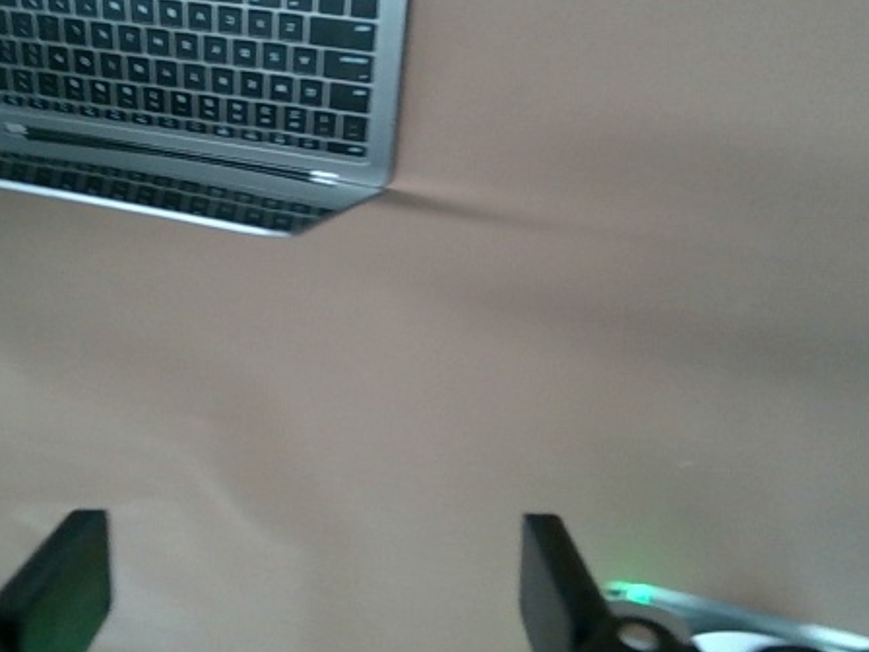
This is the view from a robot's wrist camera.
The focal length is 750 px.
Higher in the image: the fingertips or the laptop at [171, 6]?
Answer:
the laptop at [171, 6]
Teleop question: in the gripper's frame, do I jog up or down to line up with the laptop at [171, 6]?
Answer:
up
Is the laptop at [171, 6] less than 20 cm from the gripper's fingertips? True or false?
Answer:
false
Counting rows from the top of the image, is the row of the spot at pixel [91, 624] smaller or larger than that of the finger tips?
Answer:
larger
